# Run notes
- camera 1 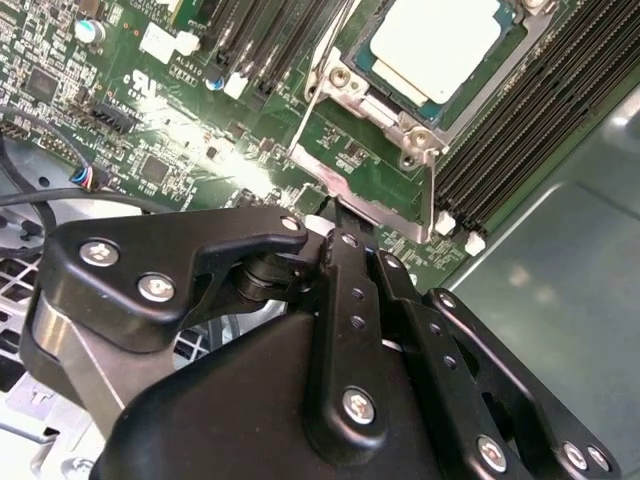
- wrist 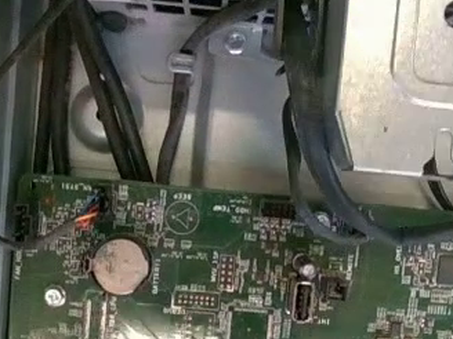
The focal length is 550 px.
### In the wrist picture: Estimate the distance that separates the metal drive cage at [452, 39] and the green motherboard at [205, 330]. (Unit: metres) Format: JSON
{"value_m": 0.131}

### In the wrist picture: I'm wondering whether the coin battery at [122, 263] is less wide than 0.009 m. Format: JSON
{"value": false}

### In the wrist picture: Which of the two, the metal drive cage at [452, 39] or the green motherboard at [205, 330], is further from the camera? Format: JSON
{"value": "green motherboard"}

